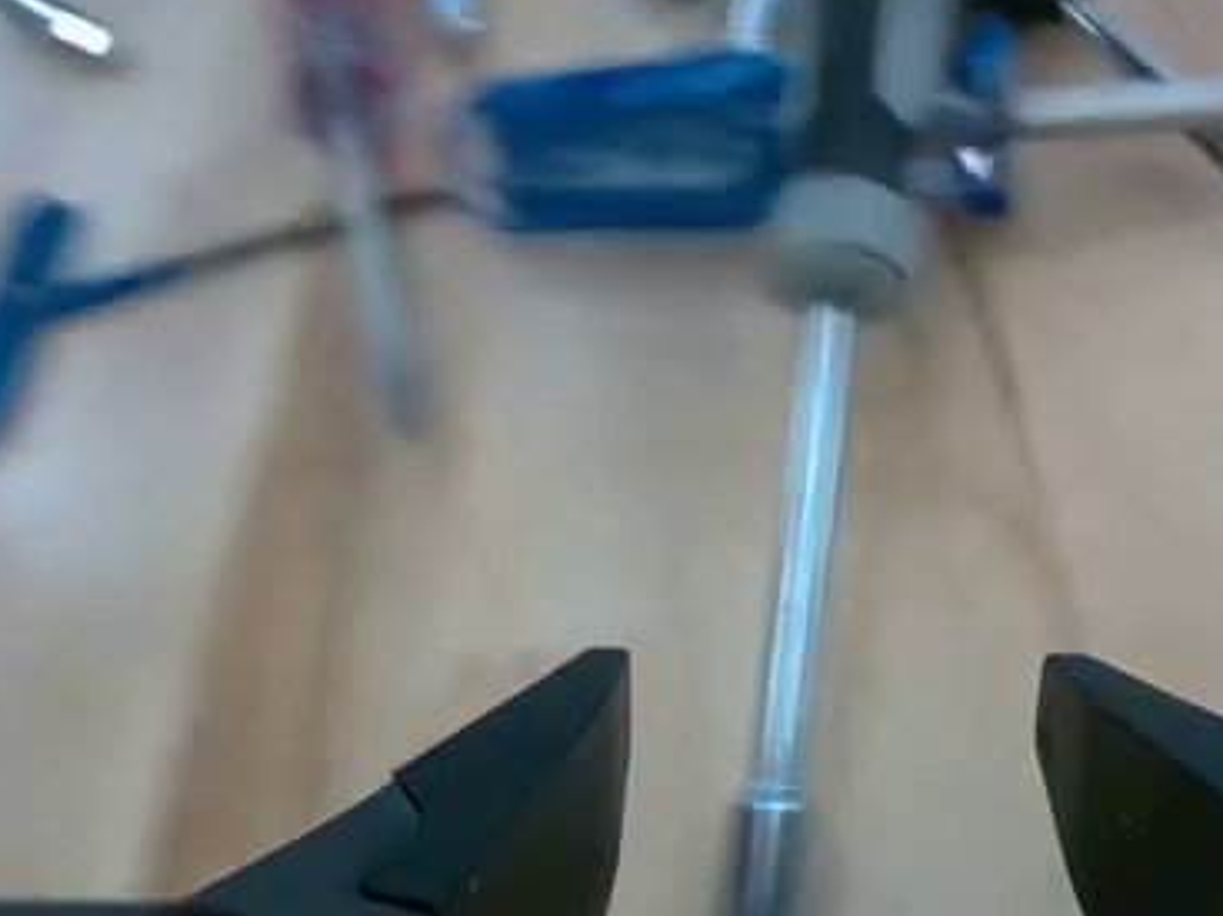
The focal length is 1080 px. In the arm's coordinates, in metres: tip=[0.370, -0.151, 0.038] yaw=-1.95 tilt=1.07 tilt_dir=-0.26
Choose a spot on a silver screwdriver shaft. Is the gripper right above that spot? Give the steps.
Silver screwdriver shaft: at (778, 741)
Where the gripper would land: (877, 830)
Offset right in the picture ≈ -0.010 m
Offset up in the picture ≈ 0.010 m
Picture right, in the arm's axes = (cos(yaw), sin(yaw)) = (cos(-1.95), sin(-1.95)) = (-0.370, -0.929)
Picture up, in the arm's axes = (-sin(yaw), cos(yaw)) = (0.929, -0.370)
Move = offset right * picture right + offset up * picture up = -0.010 * (-0.370, -0.929) + 0.010 * (0.929, -0.370) = (0.013, 0.006) m
Goal = tip + move = (0.370, -0.151) + (0.013, 0.006) = (0.383, -0.145) m
Distance to move = sqrt(0.013^2 + 0.006^2) = 0.014 m
Lined up (within 0.02 m)? 0.014 < 0.02, so yes
